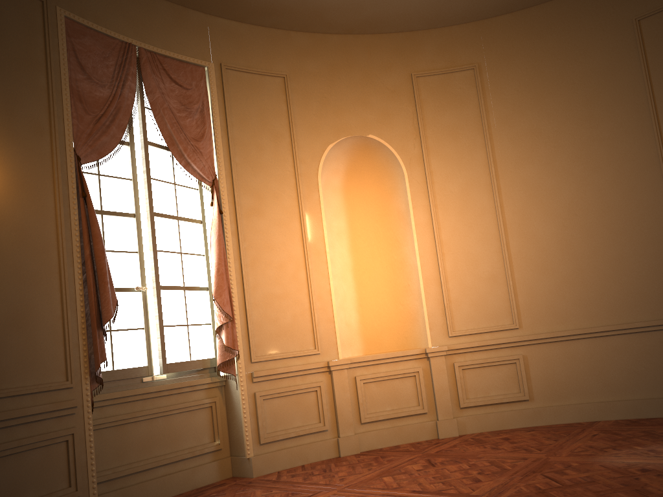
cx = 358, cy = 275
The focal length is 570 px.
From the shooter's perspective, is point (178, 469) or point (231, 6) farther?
point (231, 6)

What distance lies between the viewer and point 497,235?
5.89 m

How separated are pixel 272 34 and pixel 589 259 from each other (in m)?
3.87

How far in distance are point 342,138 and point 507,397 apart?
10.2 feet

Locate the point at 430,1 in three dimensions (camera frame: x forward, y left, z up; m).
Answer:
(5.68, -0.71, 2.71)

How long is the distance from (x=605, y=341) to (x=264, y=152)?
3761 mm

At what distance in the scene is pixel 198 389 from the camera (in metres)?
4.97

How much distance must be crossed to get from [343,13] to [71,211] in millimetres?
3281

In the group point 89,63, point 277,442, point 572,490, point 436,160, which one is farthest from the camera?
point 436,160

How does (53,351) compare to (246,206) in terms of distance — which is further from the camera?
(246,206)

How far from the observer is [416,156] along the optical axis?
6019mm

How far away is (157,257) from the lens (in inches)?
186

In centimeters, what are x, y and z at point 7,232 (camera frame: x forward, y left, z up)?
(360, 220, 27)

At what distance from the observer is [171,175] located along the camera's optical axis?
506 centimetres

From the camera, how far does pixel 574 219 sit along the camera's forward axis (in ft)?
18.8

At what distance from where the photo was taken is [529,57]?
235 inches

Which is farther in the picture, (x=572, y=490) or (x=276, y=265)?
(x=276, y=265)

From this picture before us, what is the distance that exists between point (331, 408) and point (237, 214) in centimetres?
201

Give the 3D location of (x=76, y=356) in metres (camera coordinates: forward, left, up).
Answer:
(3.93, 1.93, -0.56)

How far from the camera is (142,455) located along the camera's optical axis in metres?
4.47

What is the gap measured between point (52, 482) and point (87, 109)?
265 centimetres

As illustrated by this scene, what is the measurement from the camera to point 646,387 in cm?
537

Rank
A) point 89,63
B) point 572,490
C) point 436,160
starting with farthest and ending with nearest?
point 436,160, point 89,63, point 572,490
